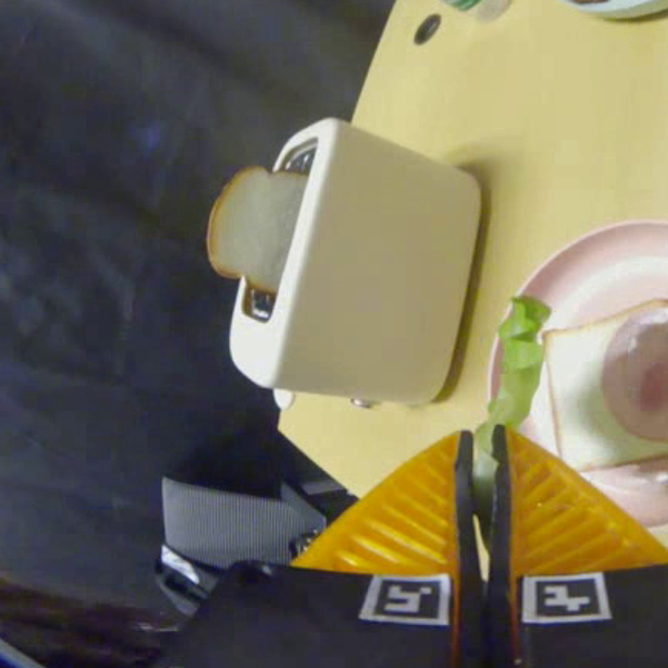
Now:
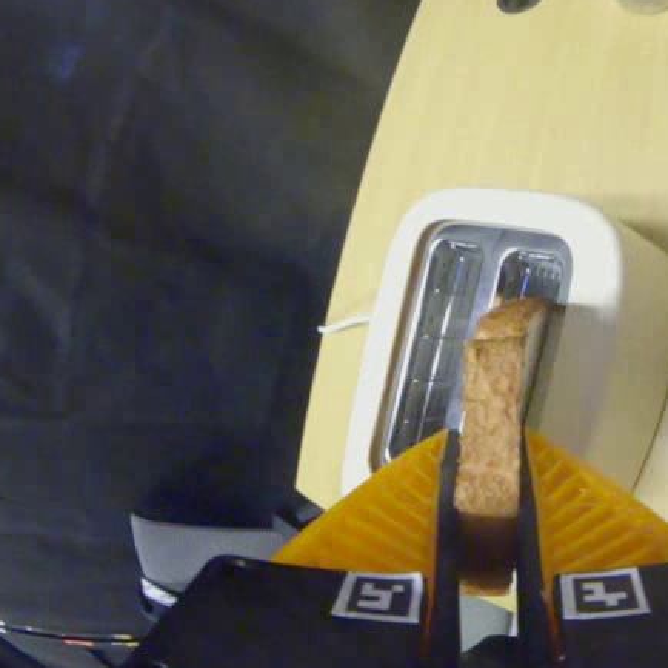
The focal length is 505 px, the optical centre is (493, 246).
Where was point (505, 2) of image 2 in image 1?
[419, 37]
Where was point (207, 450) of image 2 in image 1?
[241, 424]
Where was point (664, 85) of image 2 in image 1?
[494, 67]
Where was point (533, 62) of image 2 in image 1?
[427, 73]
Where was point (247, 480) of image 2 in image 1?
[266, 456]
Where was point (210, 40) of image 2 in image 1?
[233, 95]
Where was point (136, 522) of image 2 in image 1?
[166, 485]
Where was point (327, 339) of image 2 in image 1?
hidden
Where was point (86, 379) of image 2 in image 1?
[142, 350]
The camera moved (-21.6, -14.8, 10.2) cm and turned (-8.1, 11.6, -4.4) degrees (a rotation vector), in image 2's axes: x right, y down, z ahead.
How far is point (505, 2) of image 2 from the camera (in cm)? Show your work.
Match in image 1: (419, 37)
Lens distortion: too large to triangulate
Depth by eye ≈ 47.7 cm
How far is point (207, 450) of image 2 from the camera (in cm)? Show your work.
Match in image 1: (241, 424)
Lens distortion: too large to triangulate
Depth by eye ≈ 67.9 cm
